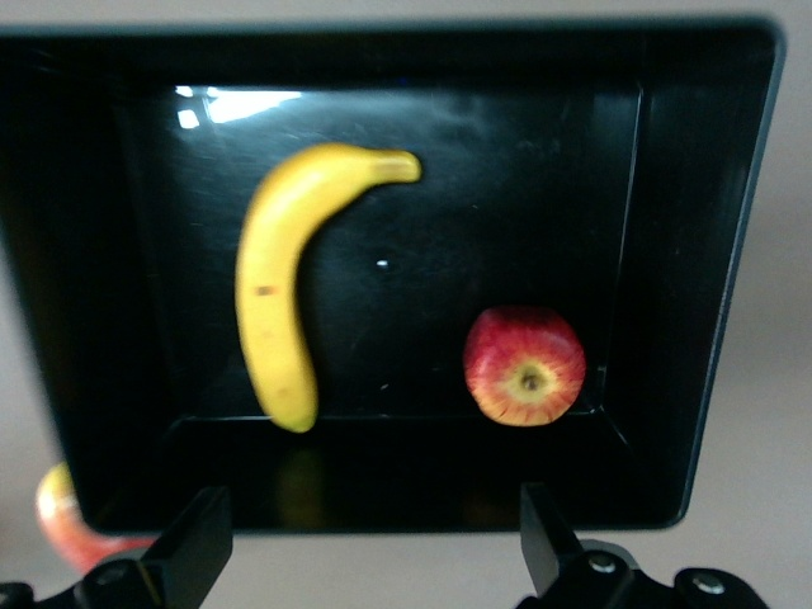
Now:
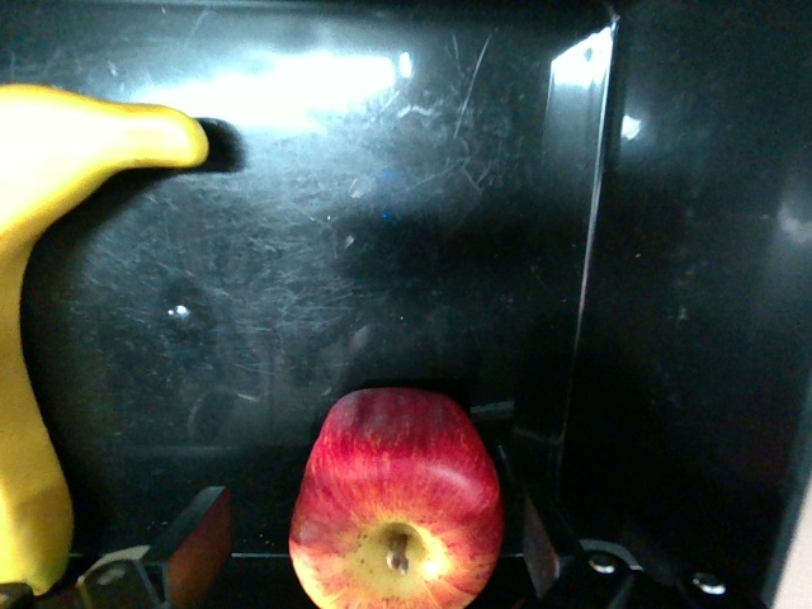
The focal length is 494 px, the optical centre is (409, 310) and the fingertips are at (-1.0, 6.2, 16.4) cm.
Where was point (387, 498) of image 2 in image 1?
[529, 349]
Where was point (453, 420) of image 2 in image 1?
[555, 316]
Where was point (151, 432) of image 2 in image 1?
[363, 338]
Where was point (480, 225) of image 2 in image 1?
[561, 208]
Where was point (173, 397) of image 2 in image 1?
[377, 316]
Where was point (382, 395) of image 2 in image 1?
[510, 306]
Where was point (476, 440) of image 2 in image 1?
[569, 325]
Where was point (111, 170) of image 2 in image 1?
[370, 186]
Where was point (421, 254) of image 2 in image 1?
[527, 226]
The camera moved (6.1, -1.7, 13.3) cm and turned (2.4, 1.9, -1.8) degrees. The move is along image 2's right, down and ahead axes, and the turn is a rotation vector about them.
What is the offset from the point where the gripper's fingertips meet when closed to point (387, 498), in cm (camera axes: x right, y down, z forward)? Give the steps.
Same point in image 1: (529, 349)
Lens distortion: small
Without the rotation = (529, 349) rotated by (-2.4, -1.9, 1.8) degrees = (511, 373)
Shift in y = 373 - 498 = -125 px
Pixels from centre = 373 - 310 = 63 px
Depth = (focal length * move down - pixels from centre * move ahead) / shift = (494 * (-1.7) - 63 * 13.3) / (-125) = (-839.8 - 837.9) / (-125) = -1677.7 / (-125) = 13.4 cm
Right of the camera = (x - centre x) * depth / focal length = (387 - 409) * 13.4 / 494 = -0.6 cm
Down from the camera = (y - centre y) * depth / focal length = (498 - 310) * 13.4 / 494 = 5.1 cm
Offset = (right, down, depth) - fingertips = (-0.6, 5.1, 13.4) - (-1.0, 6.2, 16.4) = (0.4, -1.1, -3.0) cm
Would the fingertips close on that exact spot? maybe
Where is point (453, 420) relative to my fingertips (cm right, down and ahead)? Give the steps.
Same point in image 1: (555, 316)
Lens distortion: small
Without the rotation = (555, 316) rotated by (-2.4, -1.9, 1.8) degrees = (537, 341)
Shift in x = 537 - 453 = 84 px
Pixels from centre = 537 - 409 = 128 px
Depth = (focal length * move right - pixels from centre * move ahead) / shift = (494 * 6.1 - 128 * 13.3) / 84 = (3013.4 - 1702.4) / 84 = 1311 / 84 = 15.6 cm
Right of the camera = (x - centre x) * depth / focal length = (453 - 409) * 15.6 / 494 = 1.4 cm
Down from the camera = (y - centre y) * depth / focal length = (420 - 310) * 15.6 / 494 = 3.5 cm
Offset = (right, down, depth) - fingertips = (1.4, 3.5, 15.6) - (-1.0, 6.2, 16.4) = (2.4, -2.7, -0.8) cm
Would the fingertips close on that exact spot? no
